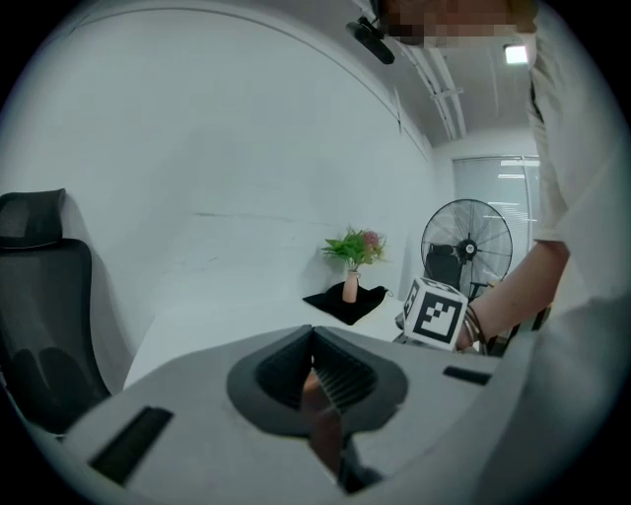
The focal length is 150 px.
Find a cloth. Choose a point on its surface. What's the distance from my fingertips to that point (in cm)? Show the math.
Where the fingertips would meet: at (325, 320), depth ≈ 11.0 cm
Cloth: at (329, 302), depth ≈ 55.9 cm
Ahead = object depth − fingertip depth = 55.9 − 11.0 = 44.9 cm
Right of the fingertips ≈ 4.8 cm
Down from the fingertips ≈ 14.0 cm
Total distance = √(ahead² + right² + down²) = √(44.9² + 4.8² + 14.0²) = 47.3 cm
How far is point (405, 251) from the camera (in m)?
1.206
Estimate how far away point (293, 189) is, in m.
0.522
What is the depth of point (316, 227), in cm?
60.5
